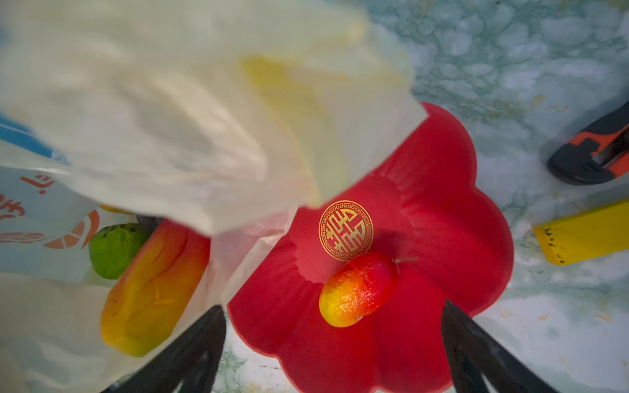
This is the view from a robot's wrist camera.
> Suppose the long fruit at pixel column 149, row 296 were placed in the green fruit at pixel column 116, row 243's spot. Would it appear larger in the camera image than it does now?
no
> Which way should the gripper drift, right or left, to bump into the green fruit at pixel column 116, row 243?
left
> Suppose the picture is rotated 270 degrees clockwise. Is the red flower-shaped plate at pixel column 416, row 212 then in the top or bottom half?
top
